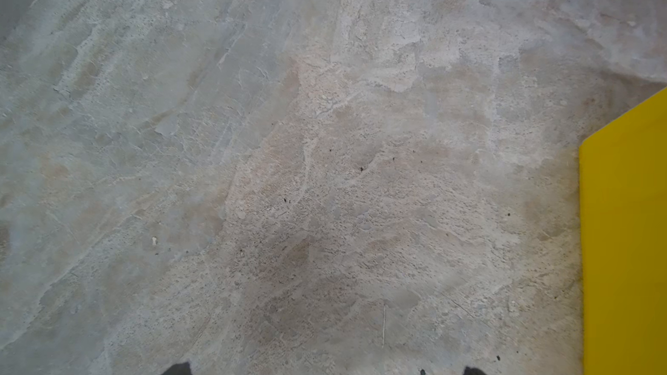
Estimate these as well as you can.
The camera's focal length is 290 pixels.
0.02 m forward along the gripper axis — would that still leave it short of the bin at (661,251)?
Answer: Yep.
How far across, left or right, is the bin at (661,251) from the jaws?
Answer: Right: 168 mm.
